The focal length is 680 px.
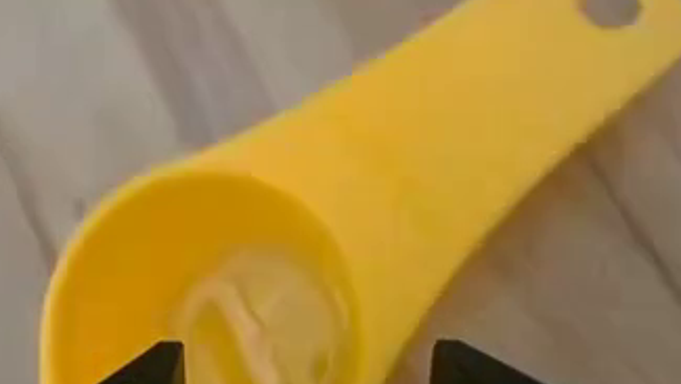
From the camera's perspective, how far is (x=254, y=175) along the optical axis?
116 mm

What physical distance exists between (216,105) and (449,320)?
0.072m

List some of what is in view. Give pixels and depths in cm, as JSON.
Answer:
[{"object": "yellow measuring cup", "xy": [273, 273], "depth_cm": 13.4}]

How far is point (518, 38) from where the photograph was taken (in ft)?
0.390

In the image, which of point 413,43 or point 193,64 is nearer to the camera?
point 413,43

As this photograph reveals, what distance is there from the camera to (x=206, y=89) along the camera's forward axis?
16.1 centimetres

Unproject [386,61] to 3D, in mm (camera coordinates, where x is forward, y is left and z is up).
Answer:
(120, -7, 22)

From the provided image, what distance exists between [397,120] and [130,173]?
0.249ft

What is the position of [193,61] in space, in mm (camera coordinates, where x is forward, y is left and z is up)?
(163, 36, 31)

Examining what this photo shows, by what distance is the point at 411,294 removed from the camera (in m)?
0.109

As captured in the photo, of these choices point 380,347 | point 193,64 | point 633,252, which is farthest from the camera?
point 193,64

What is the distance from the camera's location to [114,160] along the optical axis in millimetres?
164

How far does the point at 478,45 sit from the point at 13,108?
125mm

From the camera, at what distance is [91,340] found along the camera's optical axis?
0.127 m

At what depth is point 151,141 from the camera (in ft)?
0.532

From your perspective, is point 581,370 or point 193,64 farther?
point 193,64

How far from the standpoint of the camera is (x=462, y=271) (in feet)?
0.447
